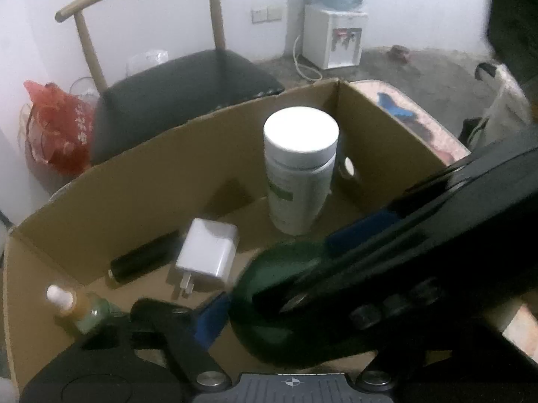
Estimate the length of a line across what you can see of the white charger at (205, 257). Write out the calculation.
Physical size ≈ 4.4 cm
Edge pixels: (180, 250), (232, 265)
Size in pixels = √((232 − 180)² + (265 − 250)²) = 54 px
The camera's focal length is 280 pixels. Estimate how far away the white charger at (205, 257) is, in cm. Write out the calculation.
Distance from the camera = focal length × physical size ÷ size in pixels = 280 × 4.4 ÷ 54 = 22.8 cm
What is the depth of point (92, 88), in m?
0.962
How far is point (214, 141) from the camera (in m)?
0.198
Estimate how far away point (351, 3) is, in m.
1.011
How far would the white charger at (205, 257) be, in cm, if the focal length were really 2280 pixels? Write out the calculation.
Distance from the camera = focal length × physical size ÷ size in pixels = 2280 × 4.4 ÷ 54 = 185.8 cm
